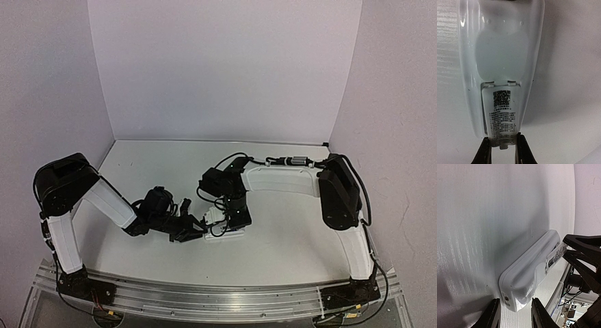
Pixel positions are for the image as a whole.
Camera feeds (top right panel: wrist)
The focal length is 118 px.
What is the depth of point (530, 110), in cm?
12.2
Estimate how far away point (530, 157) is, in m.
0.062
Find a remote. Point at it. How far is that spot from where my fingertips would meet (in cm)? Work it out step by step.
Where the fingertips would meet: pixel (502, 142), depth: about 9.3 cm
Remote: pixel (499, 44), depth: about 6.0 cm
Forward = object depth - fingertip depth = 6.0 - 9.3 = -3.3 cm
Right of the fingertips: about -0.1 cm
Down from the fingertips: about -7.2 cm
Straight-line distance = sqrt(forward^2 + right^2 + down^2) = sqrt((-3.3)^2 + (-0.1)^2 + (-7.2)^2) = 7.9 cm
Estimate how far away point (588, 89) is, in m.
0.120
